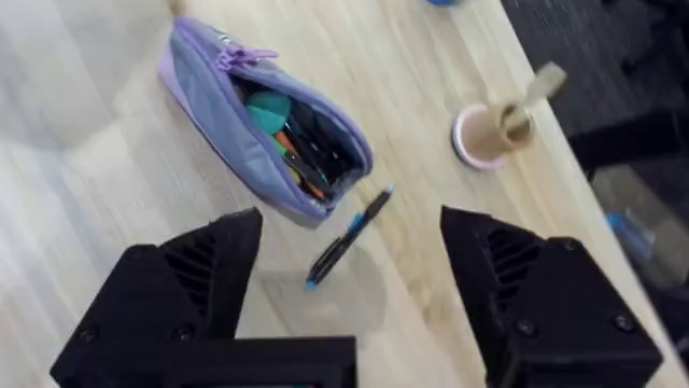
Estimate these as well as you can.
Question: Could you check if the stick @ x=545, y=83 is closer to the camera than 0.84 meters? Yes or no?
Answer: yes

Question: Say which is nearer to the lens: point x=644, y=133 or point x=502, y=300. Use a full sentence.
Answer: In this photo, of point x=644, y=133 and point x=502, y=300, the one closer to the camera is point x=502, y=300.

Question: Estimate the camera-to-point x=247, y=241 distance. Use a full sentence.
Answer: From where the picture was taken, point x=247, y=241 is about 0.185 meters away.

